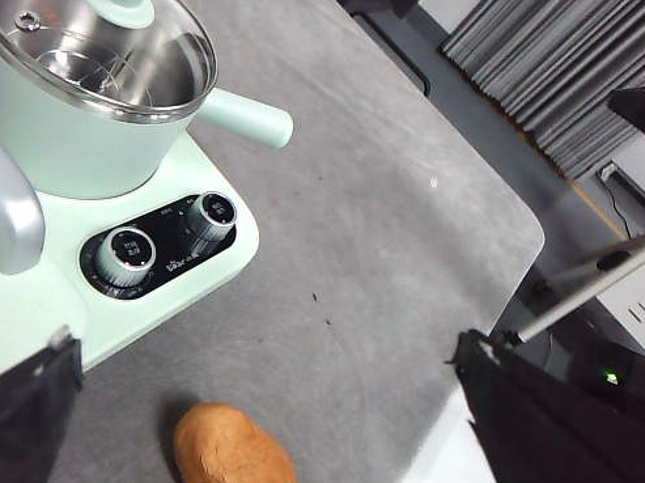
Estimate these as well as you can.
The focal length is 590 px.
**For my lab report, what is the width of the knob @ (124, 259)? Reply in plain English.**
My estimate is 1.3 inches.

